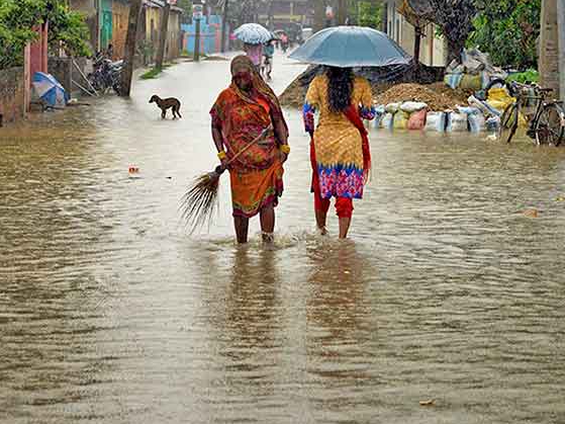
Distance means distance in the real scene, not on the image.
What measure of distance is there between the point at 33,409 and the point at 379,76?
29.4m

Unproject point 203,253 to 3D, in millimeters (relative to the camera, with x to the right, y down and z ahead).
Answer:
(-529, 278, 10435)

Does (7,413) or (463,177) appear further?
(463,177)

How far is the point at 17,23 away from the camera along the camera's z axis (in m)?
26.4

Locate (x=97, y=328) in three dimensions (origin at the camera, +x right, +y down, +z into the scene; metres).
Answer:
(-0.91, 0.57, 7.67)

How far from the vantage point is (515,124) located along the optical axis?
21.7 m

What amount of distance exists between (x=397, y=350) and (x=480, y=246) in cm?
378

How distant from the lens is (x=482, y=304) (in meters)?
8.53

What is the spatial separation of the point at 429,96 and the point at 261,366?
69.2ft

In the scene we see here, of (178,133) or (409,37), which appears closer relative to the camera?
(178,133)

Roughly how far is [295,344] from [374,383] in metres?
0.89

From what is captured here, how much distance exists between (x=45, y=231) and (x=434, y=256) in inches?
117

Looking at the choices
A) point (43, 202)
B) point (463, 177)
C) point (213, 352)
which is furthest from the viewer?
point (463, 177)

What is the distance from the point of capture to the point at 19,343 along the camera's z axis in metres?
7.24

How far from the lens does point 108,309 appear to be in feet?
27.0

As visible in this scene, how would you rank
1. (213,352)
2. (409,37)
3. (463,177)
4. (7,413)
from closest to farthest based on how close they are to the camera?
(7,413)
(213,352)
(463,177)
(409,37)

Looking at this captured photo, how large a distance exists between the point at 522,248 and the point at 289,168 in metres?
6.62

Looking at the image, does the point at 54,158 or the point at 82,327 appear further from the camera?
the point at 54,158

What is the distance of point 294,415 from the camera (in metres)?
5.89

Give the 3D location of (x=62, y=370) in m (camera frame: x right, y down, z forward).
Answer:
(-0.94, 0.68, 6.65)

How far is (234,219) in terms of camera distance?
10808 mm

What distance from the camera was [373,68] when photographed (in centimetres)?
3497

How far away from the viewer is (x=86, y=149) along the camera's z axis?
65.1 ft
